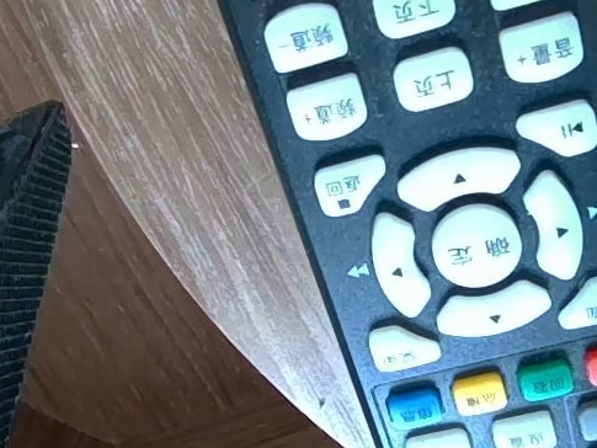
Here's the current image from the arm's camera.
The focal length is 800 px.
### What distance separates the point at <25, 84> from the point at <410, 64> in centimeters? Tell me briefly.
16.5 cm or so.

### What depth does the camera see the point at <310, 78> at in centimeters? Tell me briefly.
The camera is 11.2 cm from the point at <310, 78>.

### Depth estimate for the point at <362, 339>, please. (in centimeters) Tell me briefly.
13.0 cm, roughly.

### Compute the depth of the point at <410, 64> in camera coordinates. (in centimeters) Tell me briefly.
Roughly 11.0 cm.

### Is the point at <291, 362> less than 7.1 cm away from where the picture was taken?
Nope

